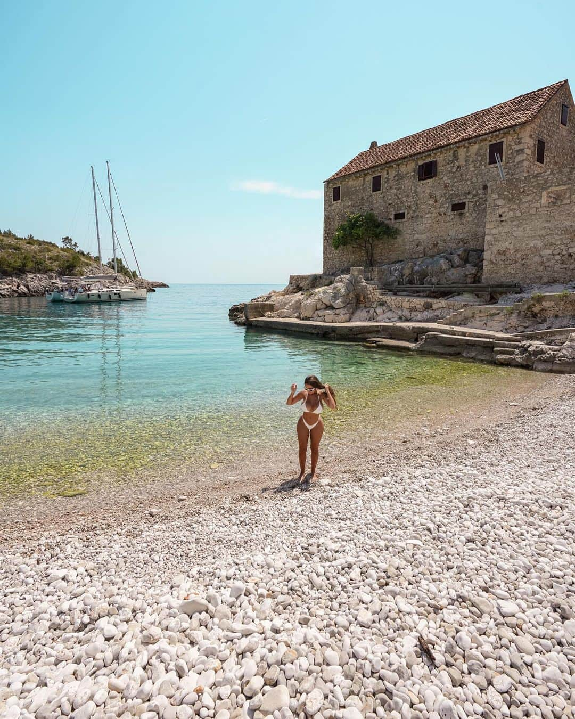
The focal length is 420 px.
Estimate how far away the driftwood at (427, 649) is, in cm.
256.1
